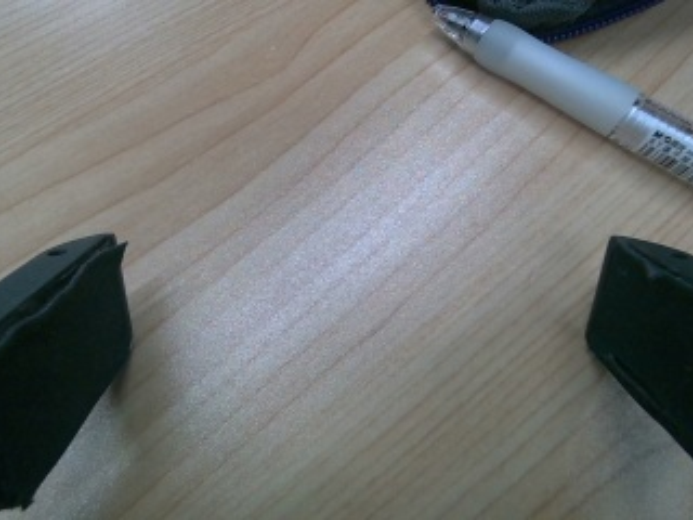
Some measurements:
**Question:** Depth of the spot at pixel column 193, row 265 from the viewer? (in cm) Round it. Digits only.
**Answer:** 10

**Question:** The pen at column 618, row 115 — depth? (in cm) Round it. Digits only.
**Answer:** 11

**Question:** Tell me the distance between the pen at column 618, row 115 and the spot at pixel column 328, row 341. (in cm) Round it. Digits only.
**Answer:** 9

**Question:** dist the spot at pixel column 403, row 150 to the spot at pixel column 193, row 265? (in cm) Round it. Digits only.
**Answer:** 6

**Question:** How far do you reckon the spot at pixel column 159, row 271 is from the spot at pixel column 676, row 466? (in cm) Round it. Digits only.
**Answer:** 11

